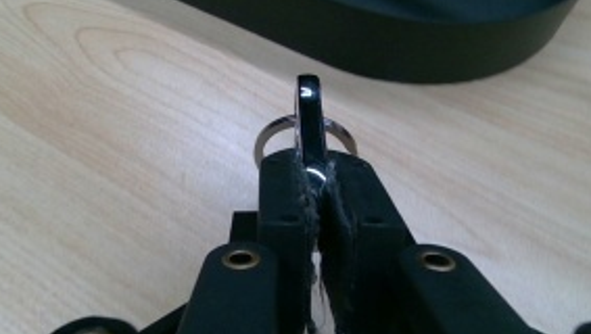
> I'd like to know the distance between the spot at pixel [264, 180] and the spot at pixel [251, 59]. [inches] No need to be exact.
4 in
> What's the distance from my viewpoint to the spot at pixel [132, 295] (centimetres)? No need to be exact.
12 cm
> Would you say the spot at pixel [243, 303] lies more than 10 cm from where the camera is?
No
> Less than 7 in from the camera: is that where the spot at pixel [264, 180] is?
Yes
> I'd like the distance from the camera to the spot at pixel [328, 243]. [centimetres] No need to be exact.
9 cm
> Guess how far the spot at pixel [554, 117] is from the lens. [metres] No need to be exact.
0.17 m
